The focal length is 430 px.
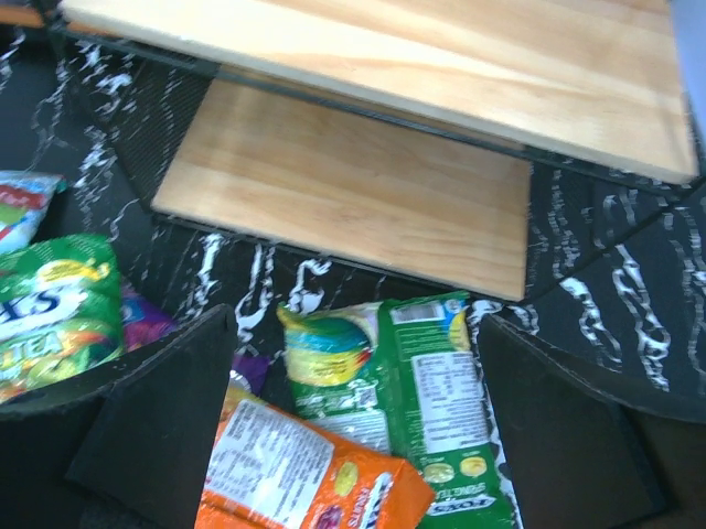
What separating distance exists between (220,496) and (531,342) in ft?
0.607

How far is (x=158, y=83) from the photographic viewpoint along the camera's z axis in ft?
1.234

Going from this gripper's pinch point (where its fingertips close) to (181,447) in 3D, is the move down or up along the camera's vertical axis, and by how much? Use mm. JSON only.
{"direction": "down", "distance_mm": 25}

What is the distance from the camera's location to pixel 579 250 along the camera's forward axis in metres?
0.369

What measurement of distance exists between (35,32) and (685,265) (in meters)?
0.612

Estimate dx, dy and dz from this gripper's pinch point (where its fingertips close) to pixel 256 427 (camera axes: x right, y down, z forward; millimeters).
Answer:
(-53, 67, 85)

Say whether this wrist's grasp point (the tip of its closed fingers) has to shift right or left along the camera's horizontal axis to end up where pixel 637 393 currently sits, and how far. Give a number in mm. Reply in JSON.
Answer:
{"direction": "right", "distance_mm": 55}

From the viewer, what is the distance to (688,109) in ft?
0.679

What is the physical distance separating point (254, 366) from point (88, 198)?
18.9cm

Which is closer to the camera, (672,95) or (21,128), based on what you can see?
(672,95)

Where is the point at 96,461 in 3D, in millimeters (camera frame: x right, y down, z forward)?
(-45, 33, 73)

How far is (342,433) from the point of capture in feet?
0.858

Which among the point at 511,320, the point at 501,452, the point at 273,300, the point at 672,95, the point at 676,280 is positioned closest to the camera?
the point at 672,95

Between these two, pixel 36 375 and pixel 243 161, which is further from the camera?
pixel 243 161

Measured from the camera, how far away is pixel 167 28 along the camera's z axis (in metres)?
0.180

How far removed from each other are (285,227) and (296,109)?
4.45 inches

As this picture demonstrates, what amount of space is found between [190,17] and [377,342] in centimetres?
20.3

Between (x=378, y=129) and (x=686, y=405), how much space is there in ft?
1.080

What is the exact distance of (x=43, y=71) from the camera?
0.364 m

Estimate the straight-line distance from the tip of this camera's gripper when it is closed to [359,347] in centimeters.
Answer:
13.4

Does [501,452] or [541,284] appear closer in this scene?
[501,452]

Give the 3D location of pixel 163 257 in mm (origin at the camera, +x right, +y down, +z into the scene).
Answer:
(-142, -9, 316)

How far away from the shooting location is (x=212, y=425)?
0.128m

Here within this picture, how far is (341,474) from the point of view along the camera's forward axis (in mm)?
236

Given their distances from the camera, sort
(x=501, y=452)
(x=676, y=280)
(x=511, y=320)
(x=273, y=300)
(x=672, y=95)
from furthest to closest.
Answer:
(x=676, y=280), (x=511, y=320), (x=273, y=300), (x=501, y=452), (x=672, y=95)

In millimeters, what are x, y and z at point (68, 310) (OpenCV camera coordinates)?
(-161, 23, 239)

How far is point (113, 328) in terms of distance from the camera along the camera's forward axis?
0.244 metres
